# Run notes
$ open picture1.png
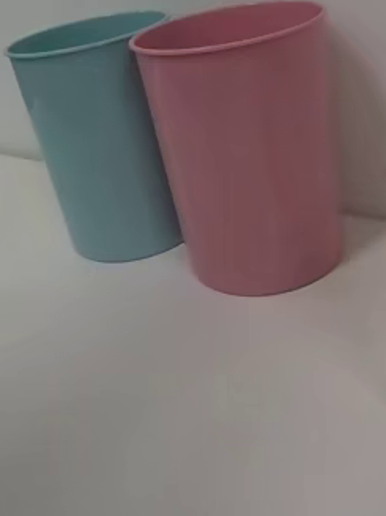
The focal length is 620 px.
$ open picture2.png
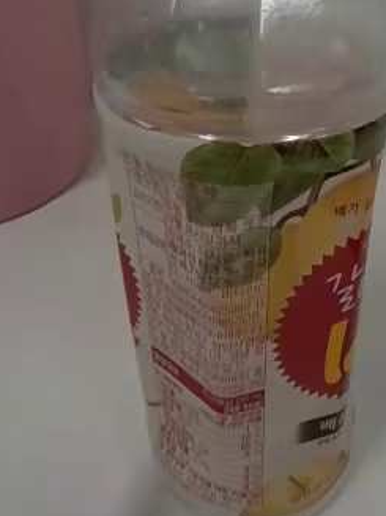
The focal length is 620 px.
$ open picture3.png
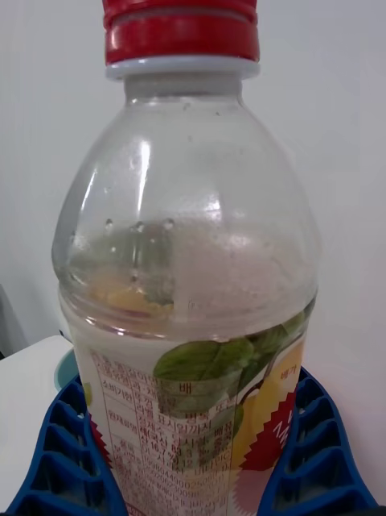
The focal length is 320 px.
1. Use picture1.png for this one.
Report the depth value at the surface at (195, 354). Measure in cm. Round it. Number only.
49
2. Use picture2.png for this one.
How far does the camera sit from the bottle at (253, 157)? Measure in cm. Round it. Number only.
11
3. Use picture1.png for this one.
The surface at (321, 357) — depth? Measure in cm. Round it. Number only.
46
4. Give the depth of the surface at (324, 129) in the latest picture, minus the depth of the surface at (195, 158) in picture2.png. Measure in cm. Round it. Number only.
12
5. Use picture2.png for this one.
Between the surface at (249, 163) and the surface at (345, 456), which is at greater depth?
surface at (345, 456)
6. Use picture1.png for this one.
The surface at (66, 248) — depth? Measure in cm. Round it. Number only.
69
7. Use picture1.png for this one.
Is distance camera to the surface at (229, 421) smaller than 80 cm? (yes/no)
Yes.
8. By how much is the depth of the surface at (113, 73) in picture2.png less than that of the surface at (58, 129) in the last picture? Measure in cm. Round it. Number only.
41
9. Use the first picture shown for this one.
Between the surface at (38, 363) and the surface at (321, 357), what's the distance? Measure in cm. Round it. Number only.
23
